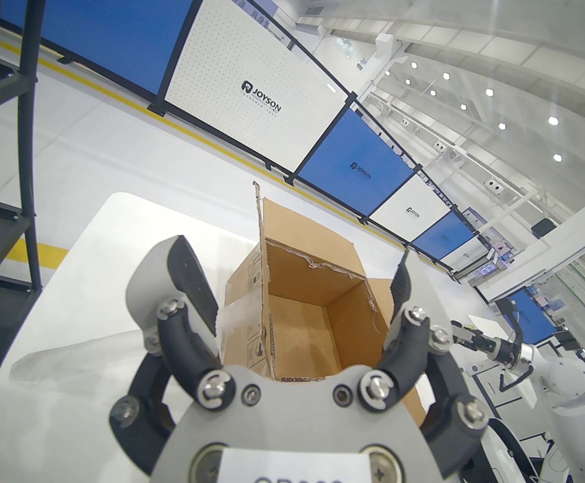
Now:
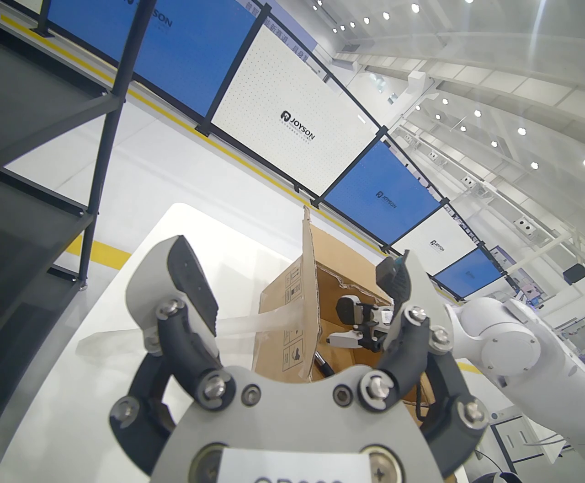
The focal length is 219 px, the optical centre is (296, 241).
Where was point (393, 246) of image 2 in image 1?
[371, 217]
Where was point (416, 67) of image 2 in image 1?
[383, 29]
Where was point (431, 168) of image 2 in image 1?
[403, 135]
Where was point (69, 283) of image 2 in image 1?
[23, 295]
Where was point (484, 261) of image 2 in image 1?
[457, 223]
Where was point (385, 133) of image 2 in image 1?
[354, 100]
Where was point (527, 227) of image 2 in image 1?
[496, 187]
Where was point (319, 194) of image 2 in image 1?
[292, 170]
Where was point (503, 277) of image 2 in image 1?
[476, 237]
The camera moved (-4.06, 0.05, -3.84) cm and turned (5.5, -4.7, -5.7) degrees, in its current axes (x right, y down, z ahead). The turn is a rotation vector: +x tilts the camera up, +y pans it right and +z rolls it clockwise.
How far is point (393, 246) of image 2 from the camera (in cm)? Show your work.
Match in image 1: (371, 217)
Lens distortion: small
With the camera's turn undone = (371, 217) rotated by (-5.5, 4.7, 5.7) degrees = (392, 246)
Parallax in x = 392 − 393 = -1 px, too small to triangulate
Estimated depth ≈ 323.7 cm
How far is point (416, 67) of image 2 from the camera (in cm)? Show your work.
Match in image 1: (383, 29)
Lens distortion: too large to triangulate
Estimated depth ≈ 530.3 cm
